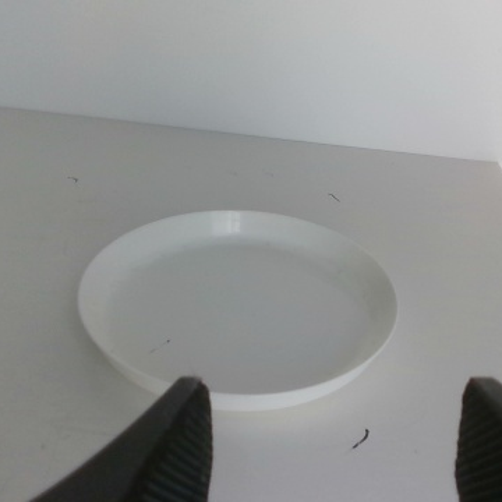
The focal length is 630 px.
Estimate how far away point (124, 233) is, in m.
0.454
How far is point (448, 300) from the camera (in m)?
0.421
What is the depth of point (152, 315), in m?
0.372
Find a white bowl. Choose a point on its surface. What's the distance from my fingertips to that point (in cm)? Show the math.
Where the fingertips would meet: pixel (341, 417), depth ≈ 11.9 cm
White bowl: pixel (237, 300), depth ≈ 39.3 cm
Forward = object depth − fingertip depth = 39.3 − 11.9 = 27.4 cm
Right of the fingertips ≈ -5.0 cm
Down from the fingertips ≈ 0.0 cm
Total distance = √(forward² + right² + down²) = √(27.4² + (-5.0)² + 0.0²) = 27.9 cm
